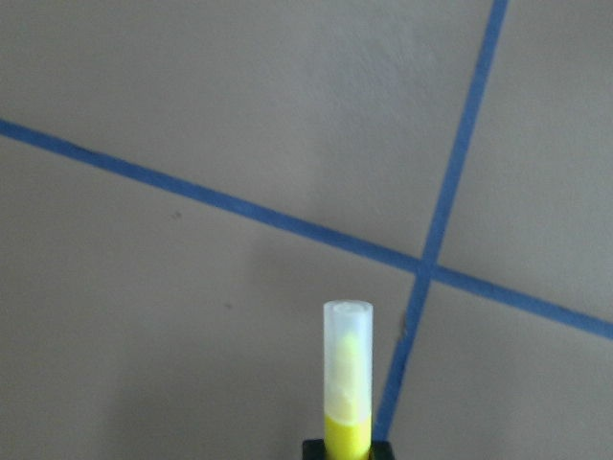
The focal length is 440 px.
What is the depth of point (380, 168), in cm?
31.1
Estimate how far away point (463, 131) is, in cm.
31.5
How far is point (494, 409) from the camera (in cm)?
28.6
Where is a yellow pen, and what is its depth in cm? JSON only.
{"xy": [348, 318], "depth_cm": 15.0}
